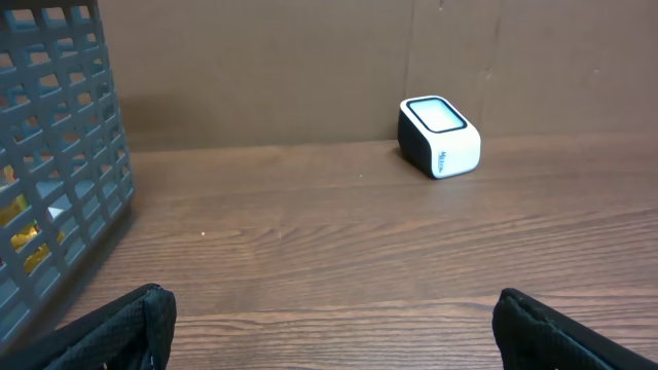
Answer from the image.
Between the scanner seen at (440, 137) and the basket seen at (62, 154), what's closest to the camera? The basket.
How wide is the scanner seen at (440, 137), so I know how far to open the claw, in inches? 4.9 inches.
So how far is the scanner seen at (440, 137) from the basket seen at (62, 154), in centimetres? 43.1 centimetres.
